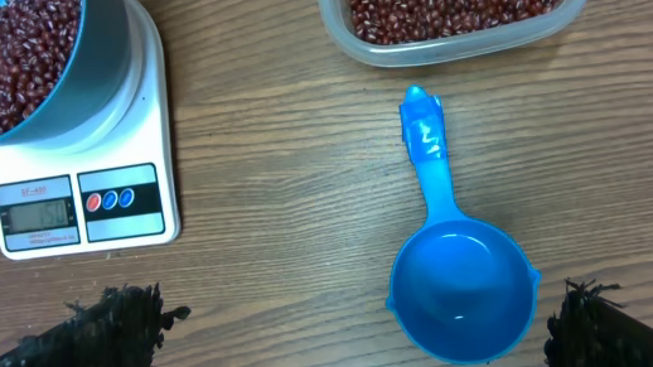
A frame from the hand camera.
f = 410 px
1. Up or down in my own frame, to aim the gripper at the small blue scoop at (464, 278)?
down
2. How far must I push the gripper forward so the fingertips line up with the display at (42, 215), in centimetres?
20.4 centimetres
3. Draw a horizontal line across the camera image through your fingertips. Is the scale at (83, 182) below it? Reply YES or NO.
NO
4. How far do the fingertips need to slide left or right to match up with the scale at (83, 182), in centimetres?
22.0 centimetres left
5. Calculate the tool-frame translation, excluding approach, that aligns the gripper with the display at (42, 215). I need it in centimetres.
25.8 centimetres left and 10.3 centimetres down
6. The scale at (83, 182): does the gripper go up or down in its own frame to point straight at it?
down
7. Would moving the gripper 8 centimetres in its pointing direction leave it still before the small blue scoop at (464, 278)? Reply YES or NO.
YES
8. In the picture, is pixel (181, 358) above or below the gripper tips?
below
